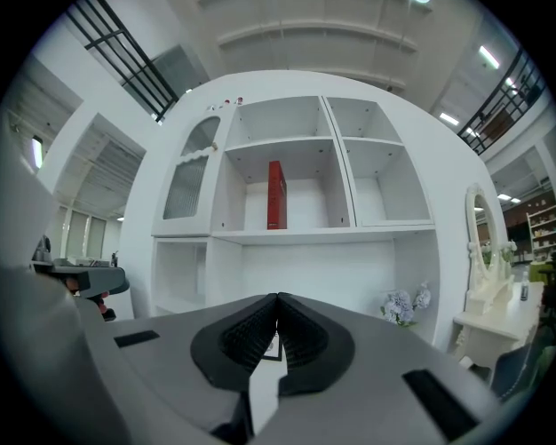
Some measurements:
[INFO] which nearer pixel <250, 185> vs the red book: the red book
